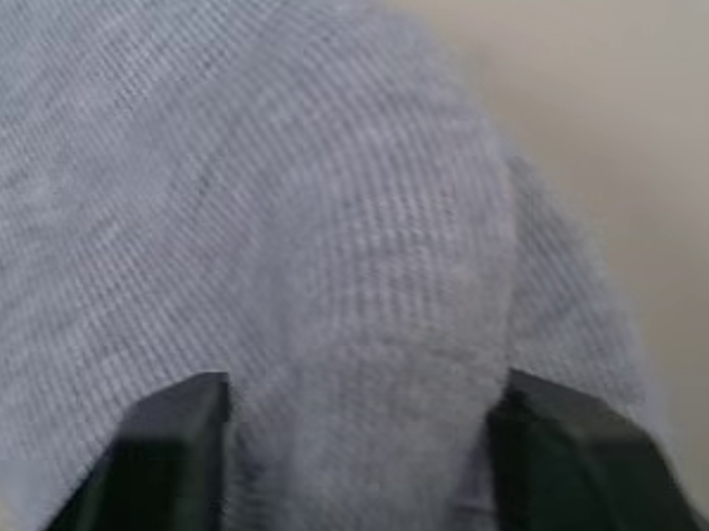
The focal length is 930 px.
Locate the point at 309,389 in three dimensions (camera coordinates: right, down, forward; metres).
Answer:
(-0.004, 0.011, 0.082)

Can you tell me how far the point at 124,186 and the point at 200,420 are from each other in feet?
0.215

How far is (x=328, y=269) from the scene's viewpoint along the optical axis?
0.290 feet

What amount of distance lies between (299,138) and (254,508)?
44mm

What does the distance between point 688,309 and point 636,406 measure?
0.045 feet

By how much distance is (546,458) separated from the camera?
77 millimetres

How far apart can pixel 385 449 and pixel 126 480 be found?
23mm

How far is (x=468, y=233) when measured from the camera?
9.4cm

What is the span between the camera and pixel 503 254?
0.096 meters

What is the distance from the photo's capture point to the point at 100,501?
7.0cm

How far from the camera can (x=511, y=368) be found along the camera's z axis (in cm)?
9.2

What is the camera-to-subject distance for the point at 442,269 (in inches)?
3.52

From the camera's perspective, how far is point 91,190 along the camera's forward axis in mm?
131

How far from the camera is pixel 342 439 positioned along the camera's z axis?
80 mm

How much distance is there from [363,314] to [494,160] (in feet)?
0.101

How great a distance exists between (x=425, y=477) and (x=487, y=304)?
1.8 centimetres

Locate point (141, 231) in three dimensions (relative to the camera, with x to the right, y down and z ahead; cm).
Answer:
(-2.8, -0.5, 12.3)

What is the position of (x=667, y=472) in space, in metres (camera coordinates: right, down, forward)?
(0.025, 0.016, 0.073)
